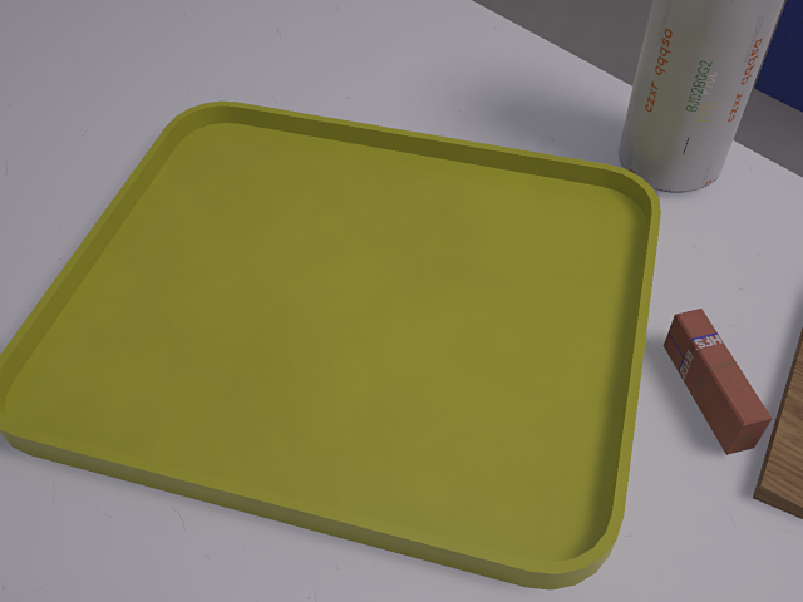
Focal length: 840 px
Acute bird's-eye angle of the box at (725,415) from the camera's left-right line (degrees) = 75 deg
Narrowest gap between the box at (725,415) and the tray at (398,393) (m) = 0.009 metres
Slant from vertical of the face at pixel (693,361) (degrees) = 0 deg
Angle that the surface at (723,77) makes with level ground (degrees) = 90 deg
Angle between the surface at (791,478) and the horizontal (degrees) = 10 deg
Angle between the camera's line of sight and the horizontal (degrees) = 50 deg
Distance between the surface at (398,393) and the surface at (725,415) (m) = 0.128 metres
